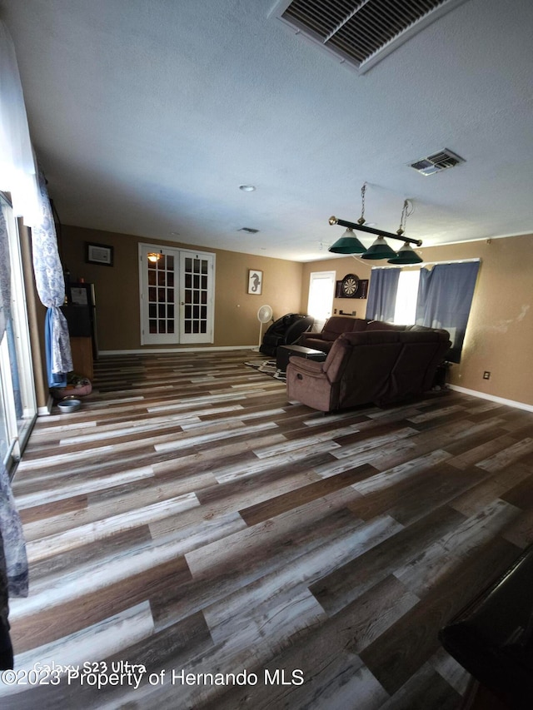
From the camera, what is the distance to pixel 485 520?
1807 millimetres

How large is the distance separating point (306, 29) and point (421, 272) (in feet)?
15.5

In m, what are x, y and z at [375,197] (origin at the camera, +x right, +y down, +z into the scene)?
(1.22, -1.77, 3.12)

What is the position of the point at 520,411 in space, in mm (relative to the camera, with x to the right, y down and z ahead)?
(3622, 806, 3957)

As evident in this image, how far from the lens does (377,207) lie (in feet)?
11.3

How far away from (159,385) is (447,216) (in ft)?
14.7

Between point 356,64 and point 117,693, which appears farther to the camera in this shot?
point 356,64

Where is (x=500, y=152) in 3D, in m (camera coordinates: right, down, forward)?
(1.71, -1.48, 2.03)

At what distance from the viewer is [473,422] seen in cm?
340

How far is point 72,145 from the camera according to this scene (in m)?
2.30

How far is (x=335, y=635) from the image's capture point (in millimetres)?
1132

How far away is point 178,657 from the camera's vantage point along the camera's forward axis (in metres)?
1.04

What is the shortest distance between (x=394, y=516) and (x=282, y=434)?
121cm

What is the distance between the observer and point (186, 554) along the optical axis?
57.1 inches

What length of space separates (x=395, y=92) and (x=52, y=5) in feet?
5.45

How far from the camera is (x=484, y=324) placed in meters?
4.46

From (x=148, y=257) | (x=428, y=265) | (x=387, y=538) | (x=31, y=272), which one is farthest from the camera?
(x=148, y=257)

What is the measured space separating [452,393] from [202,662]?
195 inches

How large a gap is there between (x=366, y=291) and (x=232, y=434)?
4.88 meters

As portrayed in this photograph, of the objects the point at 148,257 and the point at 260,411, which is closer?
the point at 260,411

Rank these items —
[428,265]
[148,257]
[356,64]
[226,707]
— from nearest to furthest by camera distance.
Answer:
1. [226,707]
2. [356,64]
3. [428,265]
4. [148,257]

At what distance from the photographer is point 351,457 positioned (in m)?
2.44

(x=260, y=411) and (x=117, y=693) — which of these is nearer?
(x=117, y=693)
